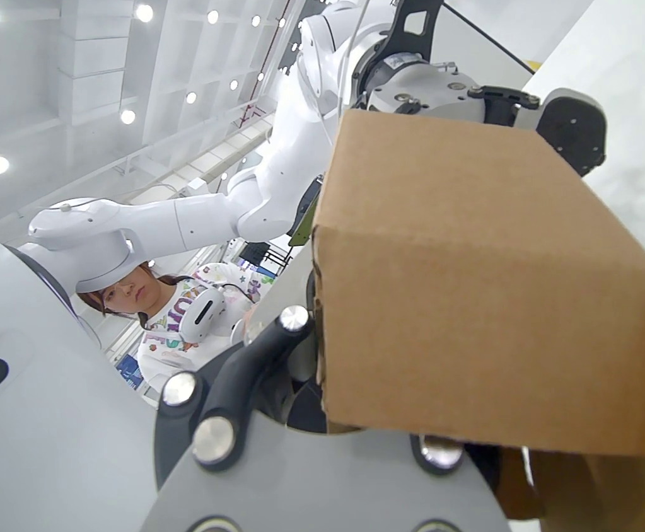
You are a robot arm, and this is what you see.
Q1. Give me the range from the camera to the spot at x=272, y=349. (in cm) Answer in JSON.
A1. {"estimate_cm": 7.9}

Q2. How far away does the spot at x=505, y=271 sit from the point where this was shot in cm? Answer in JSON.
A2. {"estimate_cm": 6.1}

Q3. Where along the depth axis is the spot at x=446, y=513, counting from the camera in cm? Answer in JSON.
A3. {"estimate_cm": 5.4}

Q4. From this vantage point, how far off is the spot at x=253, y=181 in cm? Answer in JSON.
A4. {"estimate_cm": 44.0}

